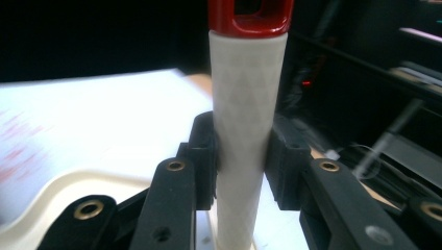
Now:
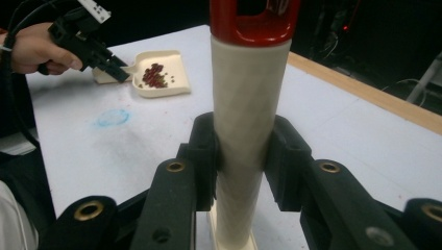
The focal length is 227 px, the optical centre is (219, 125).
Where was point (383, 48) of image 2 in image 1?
[340, 110]
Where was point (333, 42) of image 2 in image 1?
[296, 95]
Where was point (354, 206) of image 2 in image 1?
on the gripper
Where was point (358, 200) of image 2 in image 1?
on the gripper
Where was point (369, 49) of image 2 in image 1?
[327, 108]
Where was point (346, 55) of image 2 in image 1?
[305, 109]
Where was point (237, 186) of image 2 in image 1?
moved
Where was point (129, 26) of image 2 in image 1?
[69, 40]
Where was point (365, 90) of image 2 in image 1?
hidden
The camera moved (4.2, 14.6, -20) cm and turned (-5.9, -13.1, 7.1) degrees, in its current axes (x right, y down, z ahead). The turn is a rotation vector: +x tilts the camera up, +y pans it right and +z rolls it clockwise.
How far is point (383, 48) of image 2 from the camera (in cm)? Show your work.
Same point in image 1: (340, 110)
Lens distortion: small
Corrected for the turn = (340, 110) rotated by (5.9, 13.1, -7.1) degrees = (415, 60)
Shift in x = 415 − 383 = 32 px
Pixels from centre = 415 − 219 = 196 px
Depth = (focal length × move right − pixels from centre × move ahead) / shift = (227 × 4.2 − 196 × (-20)) / 32 = (953.4 − (-3920)) / 32 = 4873.4 / 32 = 152.3 cm
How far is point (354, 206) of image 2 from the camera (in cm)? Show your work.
Same point in image 1: it moves with the camera, so can't triangulate
Depth ≈ 5.6 cm
